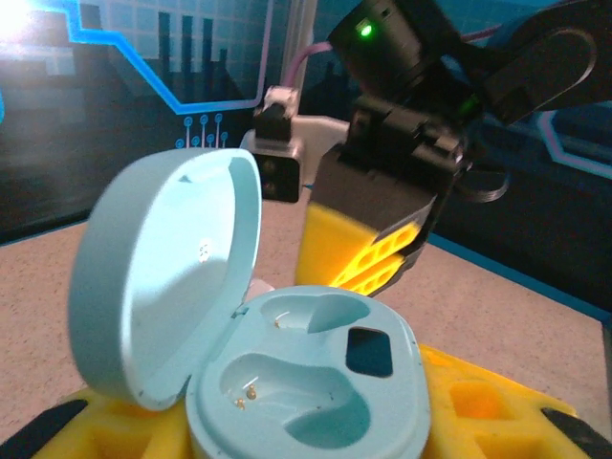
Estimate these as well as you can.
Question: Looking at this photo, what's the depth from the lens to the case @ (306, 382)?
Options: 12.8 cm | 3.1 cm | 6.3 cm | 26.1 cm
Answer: 6.3 cm

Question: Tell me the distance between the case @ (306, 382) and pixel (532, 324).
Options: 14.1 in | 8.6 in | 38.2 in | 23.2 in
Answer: 23.2 in

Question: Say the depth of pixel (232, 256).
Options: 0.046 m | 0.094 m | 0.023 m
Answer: 0.094 m

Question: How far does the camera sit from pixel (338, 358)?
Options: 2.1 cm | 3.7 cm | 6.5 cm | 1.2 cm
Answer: 6.5 cm

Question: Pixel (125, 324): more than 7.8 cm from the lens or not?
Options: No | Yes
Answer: No

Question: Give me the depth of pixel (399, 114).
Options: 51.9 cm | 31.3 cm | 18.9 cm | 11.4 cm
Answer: 18.9 cm

